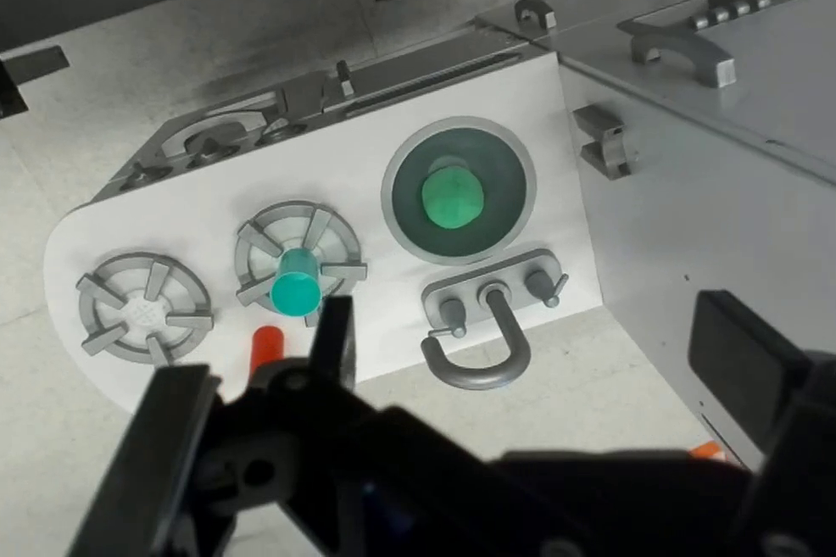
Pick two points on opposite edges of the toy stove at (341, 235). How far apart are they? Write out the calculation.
Real size ≈ 55.8 cm
Endpoints: (47, 292), (579, 190)
Size in the image = √((579 - 47)² + (292 - 190)²) = 542 px
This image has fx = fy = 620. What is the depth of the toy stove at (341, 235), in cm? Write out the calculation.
Distance from the camera = focal length · real size / size in the image = 620 · 55.8 / 542 = 63.8 cm
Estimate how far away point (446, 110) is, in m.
0.612
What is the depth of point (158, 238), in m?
0.622
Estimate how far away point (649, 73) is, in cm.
46.9
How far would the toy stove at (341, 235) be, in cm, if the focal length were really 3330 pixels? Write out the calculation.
Distance from the camera = focal length · real size / size in the image = 3330 · 55.8 / 542 = 342.8 cm
